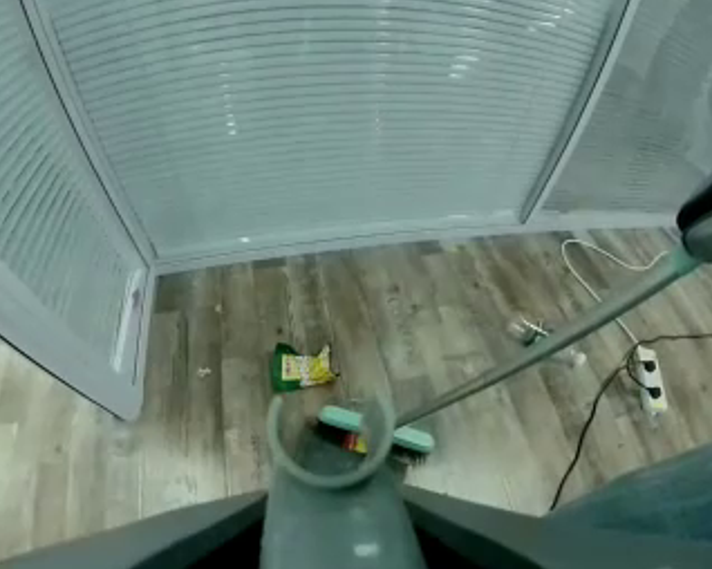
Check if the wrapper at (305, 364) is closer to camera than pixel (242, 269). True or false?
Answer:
True
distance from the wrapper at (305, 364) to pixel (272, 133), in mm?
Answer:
540 millimetres
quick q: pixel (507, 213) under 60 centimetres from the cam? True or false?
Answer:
False
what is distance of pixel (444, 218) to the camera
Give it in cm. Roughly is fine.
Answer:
110 centimetres
